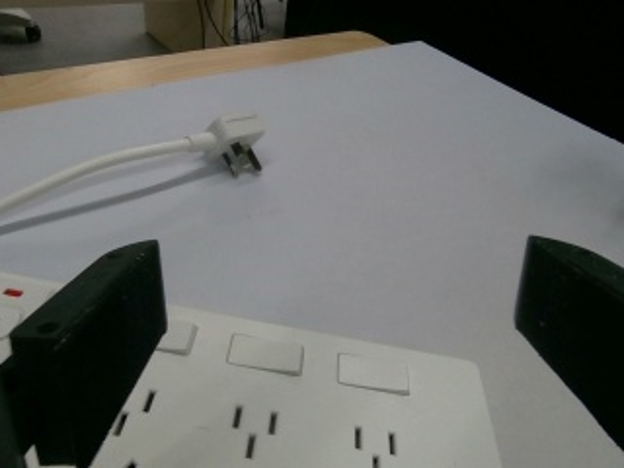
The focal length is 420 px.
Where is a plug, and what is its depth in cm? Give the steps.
Pixel: (236, 129)
Edge pixels: (233, 114), (242, 169)
Size in pixels = √((242 − 233)² + (169 − 114)²) = 56 px
True size ≈ 3.6 cm
Distance from the camera = focal length × true size ÷ size in pixels = 420 × 3.6 ÷ 56 = 27.0 cm
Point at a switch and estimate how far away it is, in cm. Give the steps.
Pixel: (260, 353)
Edge pixels: (231, 348), (300, 360)
Size in pixels = √((300 − 231)² + (360 − 348)²) = 70 px
True size ≈ 2.8 cm
Distance from the camera = focal length × true size ÷ size in pixels = 420 × 2.8 ÷ 70 = 16.8 cm
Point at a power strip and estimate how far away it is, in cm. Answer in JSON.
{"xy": [260, 394], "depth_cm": 15.6}
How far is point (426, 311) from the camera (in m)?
0.232
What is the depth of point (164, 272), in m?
0.219
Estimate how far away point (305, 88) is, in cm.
40.5
